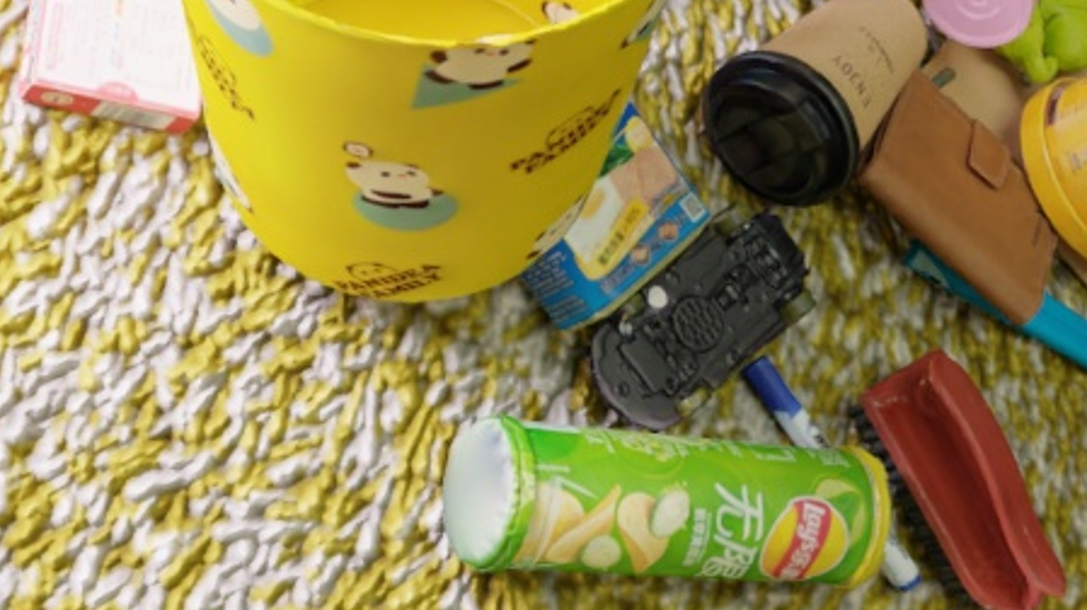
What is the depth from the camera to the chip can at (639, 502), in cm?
106.8
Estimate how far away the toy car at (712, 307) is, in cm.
113.5
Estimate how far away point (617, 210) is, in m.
1.08
